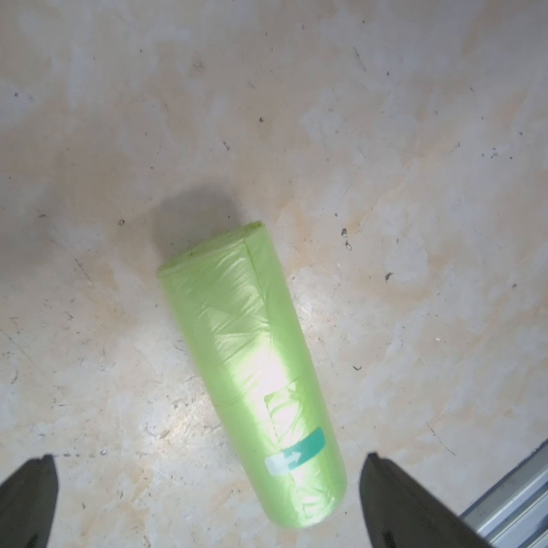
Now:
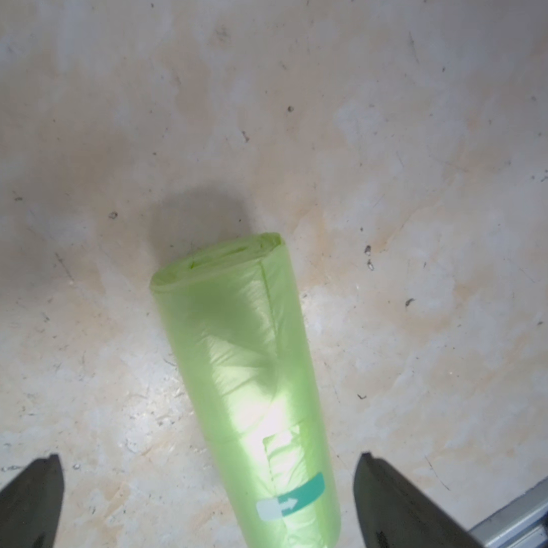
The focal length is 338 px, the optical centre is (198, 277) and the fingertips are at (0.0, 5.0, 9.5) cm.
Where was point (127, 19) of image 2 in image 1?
[122, 63]
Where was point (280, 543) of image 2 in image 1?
[290, 496]
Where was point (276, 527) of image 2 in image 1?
[284, 481]
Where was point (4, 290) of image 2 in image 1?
[33, 294]
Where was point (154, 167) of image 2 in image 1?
[152, 178]
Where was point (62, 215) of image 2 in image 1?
[79, 226]
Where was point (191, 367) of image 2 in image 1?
[195, 338]
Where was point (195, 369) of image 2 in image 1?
[199, 340]
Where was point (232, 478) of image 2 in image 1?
[241, 437]
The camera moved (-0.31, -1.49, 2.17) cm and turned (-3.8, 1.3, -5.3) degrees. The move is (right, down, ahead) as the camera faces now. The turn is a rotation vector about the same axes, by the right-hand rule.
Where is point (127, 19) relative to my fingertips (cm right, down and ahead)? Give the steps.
Same point in image 1: (122, 63)
Lens distortion: small
Without the rotation = (122, 63) rotated by (3.8, -1.3, 5.3) degrees = (132, 22)
Parallax in x = 132 - 127 = 5 px, too small to triangulate
Estimated depth ≈ 11.6 cm
Right of the camera ≈ -2.5 cm
Down from the camera ≈ -8.3 cm
Offset = (right, down, depth) - fingertips = (-2.5, -8.3, 11.6) - (0.0, 5.0, 9.5) = (-2.5, -13.3, 2.1) cm
Is that point where the fingertips would close? no
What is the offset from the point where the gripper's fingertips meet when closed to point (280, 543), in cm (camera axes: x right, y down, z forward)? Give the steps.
Same point in image 1: (290, 496)
Lens distortion: small
Without the rotation = (290, 496) rotated by (3.8, -1.3, 5.3) degrees = (260, 471)
Parallax in y = 471 - 543 = -72 px
Pixels from centre = 471 - 277 = 194 px
Depth = (focal length × move down - pixels from centre × move ahead) / parallax = (338 × (-1.49) - 194 × 2.17) / (-72) = (-503.62 - 420.98) / (-72) = -924.6 / (-72) = 12.8 cm
Right of the camera ≈ 3.1 cm
Down from the camera ≈ 9.4 cm
Offset = (right, down, depth) - fingertips = (3.1, 9.4, 12.8) - (0.0, 5.0, 9.5) = (3.1, 4.4, 3.3) cm
Is that point where the fingertips would close? no
